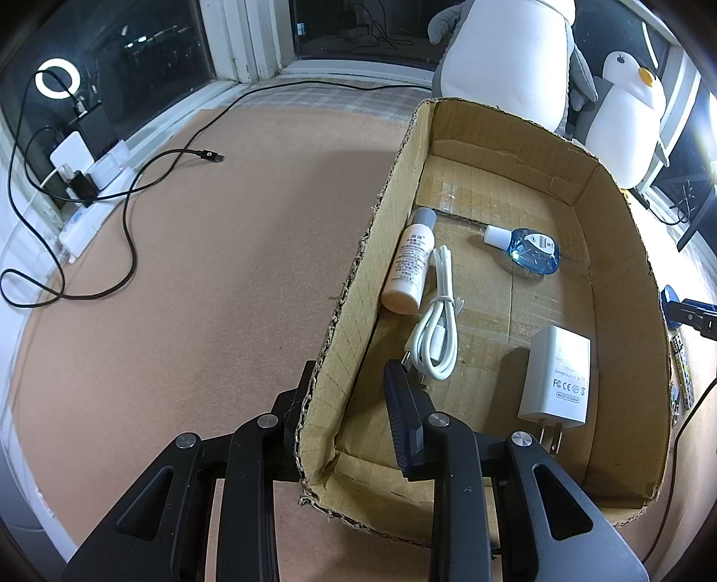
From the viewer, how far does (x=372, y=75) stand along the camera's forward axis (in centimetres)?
34.4

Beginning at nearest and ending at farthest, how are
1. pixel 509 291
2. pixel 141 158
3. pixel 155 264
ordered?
pixel 509 291, pixel 155 264, pixel 141 158

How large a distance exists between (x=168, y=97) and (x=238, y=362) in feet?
1.51

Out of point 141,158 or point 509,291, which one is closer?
point 509,291

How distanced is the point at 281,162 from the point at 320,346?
0.577ft

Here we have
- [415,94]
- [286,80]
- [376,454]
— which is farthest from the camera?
[286,80]

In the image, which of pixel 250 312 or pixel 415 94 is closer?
pixel 250 312

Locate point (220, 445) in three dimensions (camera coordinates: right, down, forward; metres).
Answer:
(-0.040, 0.045, 0.068)

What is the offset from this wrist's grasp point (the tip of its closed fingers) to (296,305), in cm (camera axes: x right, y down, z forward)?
(-3.1, -3.0, 2.6)

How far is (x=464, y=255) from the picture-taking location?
165 mm

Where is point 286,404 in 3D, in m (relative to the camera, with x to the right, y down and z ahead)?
(-0.022, 0.036, 0.085)

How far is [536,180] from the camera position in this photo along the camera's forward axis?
0.19 m

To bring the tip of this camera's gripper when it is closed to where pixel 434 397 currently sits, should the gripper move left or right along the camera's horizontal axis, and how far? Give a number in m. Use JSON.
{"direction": "right", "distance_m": 0.041}

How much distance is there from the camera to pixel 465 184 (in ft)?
0.64

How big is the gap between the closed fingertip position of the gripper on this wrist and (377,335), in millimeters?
22

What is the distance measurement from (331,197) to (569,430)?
0.23 m

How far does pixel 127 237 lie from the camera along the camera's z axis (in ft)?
0.62

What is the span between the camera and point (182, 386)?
132 millimetres

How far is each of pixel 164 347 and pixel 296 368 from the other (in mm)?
90

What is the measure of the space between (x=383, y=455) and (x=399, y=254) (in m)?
0.10

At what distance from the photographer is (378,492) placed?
0.09m

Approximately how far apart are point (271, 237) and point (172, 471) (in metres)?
0.16

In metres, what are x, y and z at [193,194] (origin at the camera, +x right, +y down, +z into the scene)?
(-0.146, -0.095, 0.212)

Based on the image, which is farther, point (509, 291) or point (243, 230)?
point (243, 230)

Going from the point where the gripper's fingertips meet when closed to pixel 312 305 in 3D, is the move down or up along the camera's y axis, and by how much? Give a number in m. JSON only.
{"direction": "up", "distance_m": 0.030}

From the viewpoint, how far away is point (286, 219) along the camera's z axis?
0.619 ft

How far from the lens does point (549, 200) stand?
0.19 metres
